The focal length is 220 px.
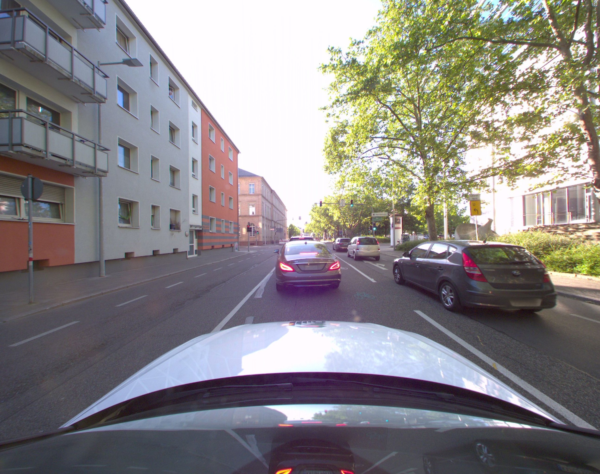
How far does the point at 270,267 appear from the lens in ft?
38.7

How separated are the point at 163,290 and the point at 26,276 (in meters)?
4.19

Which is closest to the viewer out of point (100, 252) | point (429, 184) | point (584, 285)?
point (584, 285)

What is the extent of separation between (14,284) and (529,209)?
35.4m

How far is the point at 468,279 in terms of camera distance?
4196 mm

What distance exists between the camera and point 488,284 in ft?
13.2

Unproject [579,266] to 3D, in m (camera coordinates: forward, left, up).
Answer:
(7.27, -8.93, -0.99)

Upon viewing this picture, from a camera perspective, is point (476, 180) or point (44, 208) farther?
point (476, 180)

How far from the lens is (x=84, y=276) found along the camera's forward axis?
28.7 ft

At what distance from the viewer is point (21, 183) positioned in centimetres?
696

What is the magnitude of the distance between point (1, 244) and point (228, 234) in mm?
18106

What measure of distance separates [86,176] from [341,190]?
4849 cm

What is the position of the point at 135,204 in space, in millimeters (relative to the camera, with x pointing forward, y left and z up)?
(11375, 8531, 1568)

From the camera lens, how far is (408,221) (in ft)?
170

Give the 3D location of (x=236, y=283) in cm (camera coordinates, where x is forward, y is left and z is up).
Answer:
(777, 234, -165)

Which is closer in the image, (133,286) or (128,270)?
(133,286)

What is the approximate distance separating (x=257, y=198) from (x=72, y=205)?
37002mm

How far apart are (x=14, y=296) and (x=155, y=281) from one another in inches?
134

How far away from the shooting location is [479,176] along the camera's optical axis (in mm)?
13992

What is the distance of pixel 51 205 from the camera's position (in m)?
8.11

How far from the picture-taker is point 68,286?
750cm

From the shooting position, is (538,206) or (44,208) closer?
(44,208)

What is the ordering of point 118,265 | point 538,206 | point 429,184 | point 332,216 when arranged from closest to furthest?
point 118,265 < point 429,184 < point 538,206 < point 332,216
